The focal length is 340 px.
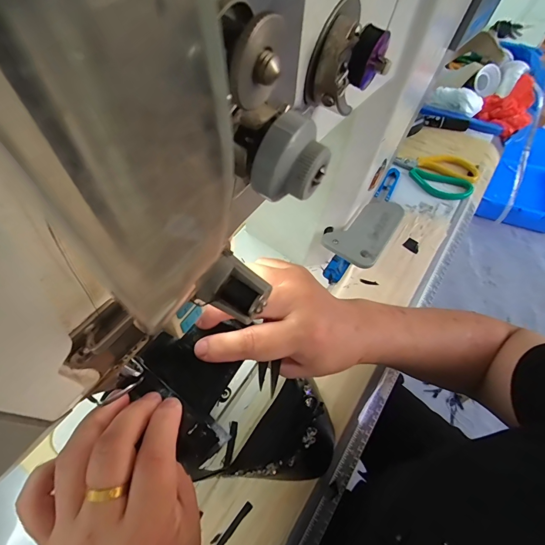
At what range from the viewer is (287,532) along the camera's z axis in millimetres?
337

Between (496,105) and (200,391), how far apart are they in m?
0.809

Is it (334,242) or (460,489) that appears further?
(460,489)

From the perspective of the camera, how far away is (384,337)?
267mm

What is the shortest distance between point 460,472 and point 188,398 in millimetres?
554

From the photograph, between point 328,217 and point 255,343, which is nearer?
point 255,343

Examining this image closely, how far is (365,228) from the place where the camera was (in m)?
0.426

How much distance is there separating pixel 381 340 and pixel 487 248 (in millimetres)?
1445

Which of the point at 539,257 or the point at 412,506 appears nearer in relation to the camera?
the point at 412,506

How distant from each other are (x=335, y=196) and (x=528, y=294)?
4.406 ft

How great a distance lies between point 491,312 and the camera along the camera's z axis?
133.7cm

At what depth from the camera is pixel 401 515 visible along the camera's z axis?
558 millimetres

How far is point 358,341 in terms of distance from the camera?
0.821 feet

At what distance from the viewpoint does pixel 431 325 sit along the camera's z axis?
12.05 inches

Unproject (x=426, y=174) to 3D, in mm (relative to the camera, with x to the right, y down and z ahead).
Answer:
(273, -173, 596)

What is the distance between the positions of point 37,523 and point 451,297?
146.6 centimetres

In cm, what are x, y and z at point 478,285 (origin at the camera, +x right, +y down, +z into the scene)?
(83.9, 5.2, 137.3)

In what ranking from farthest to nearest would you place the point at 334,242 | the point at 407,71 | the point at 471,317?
the point at 334,242 → the point at 471,317 → the point at 407,71

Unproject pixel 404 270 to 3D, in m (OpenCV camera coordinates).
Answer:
(0.195, -0.003, 0.499)

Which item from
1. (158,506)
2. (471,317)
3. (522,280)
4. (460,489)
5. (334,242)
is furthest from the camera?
(522,280)

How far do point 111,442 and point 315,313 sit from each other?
0.137 m

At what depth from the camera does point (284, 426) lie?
402 mm

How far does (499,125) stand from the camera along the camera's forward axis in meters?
0.652
